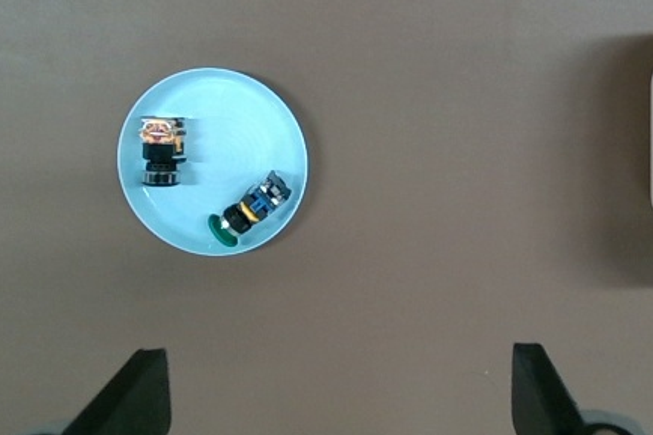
find the forward offset of the orange switch near [163, 149] from the fingertips along the gripper's axis
Report lengths in mm.
393 millimetres
Give the horizontal offset in the image from the fingertips to the blue plate near [244, 131]. Report lengths in mm.
Left by 125 millimetres
How far do I shift left or right to line up with the orange switch near [163, 149]? Report lengths in mm.
Left by 198 millimetres
How far ahead of the fingertips is the blue plate near [244, 131], measured along the gripper's pointing direction? Report lengths in mm.
415 millimetres
